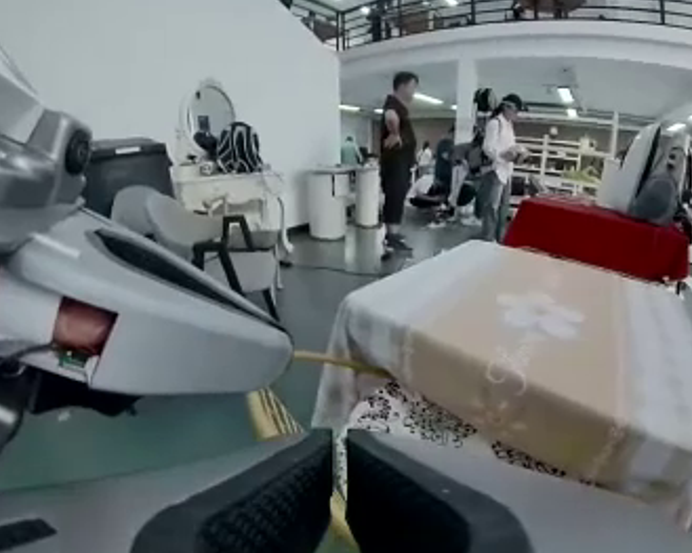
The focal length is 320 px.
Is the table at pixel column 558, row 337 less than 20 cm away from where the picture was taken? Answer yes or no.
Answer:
No.
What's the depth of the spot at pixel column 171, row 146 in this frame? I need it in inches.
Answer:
It's 85.1 in away.
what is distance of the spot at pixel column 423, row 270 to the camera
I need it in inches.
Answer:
The spot at pixel column 423, row 270 sits about 28.7 in away.
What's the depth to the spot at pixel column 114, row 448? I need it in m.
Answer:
It's about 0.887 m away.
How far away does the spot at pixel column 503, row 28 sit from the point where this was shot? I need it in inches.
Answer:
127.1 in or so.
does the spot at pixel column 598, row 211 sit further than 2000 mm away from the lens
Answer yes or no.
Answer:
No.
